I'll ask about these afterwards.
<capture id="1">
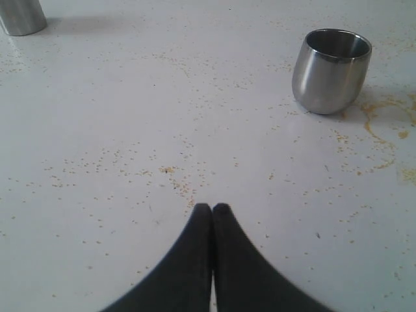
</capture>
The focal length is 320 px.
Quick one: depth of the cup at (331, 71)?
32.5 centimetres
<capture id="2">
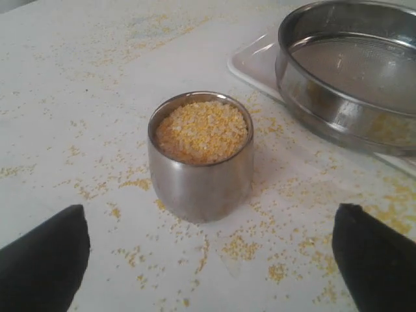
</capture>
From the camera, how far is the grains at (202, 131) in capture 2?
20.5 centimetres
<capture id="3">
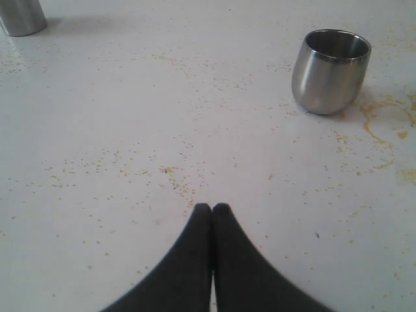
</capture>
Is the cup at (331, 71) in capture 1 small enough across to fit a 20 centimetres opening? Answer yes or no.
yes
